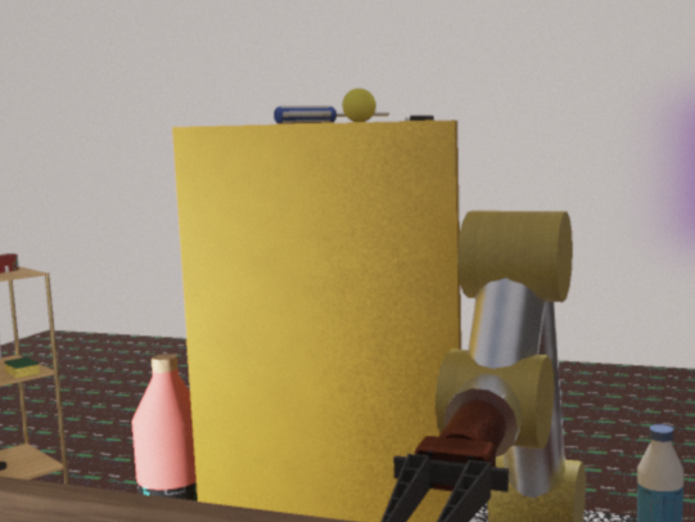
As far as I can tell, the ball seen at 359,104 is 0.97 metres from the camera.
The bottle seen at 660,499 and the screwdriver seen at 310,115 sit about 0.67 metres from each other.
The distance from the camera to the bottle seen at 660,499 is 1.09 metres.
The screwdriver seen at 310,115 lies at roughly 1.06 metres from the camera.
Comparing the surface at 537,518 with the surface at 645,496, the nearer to the camera is the surface at 537,518.
Looking at the surface at 487,340 and the surface at 75,505, what sits nearer the lens is the surface at 75,505.
